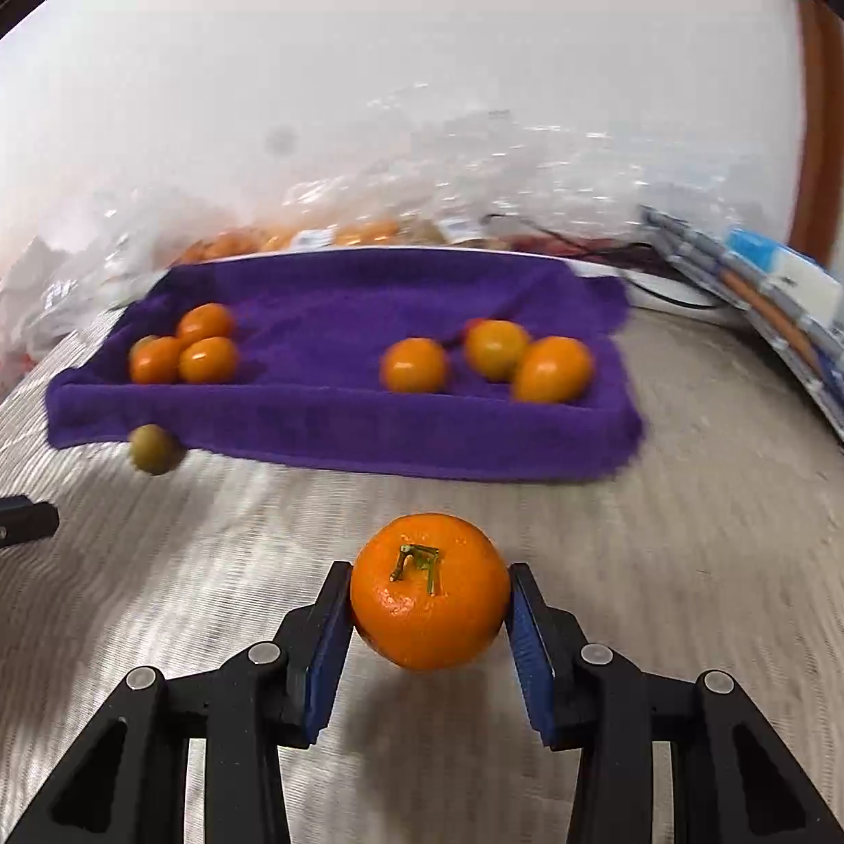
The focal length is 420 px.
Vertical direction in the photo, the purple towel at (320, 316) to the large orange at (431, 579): down.
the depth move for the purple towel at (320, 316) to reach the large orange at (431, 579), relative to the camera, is closer
